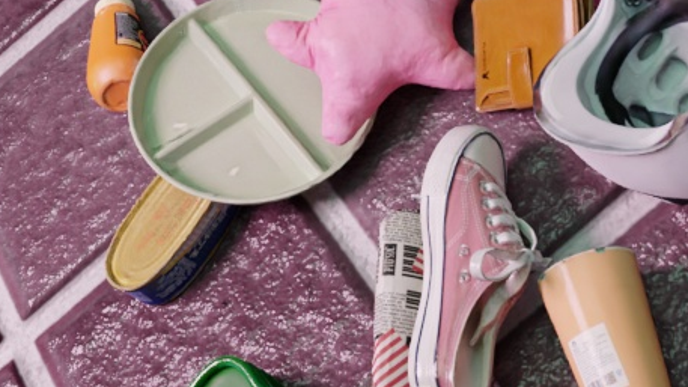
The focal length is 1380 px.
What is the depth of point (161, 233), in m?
1.225
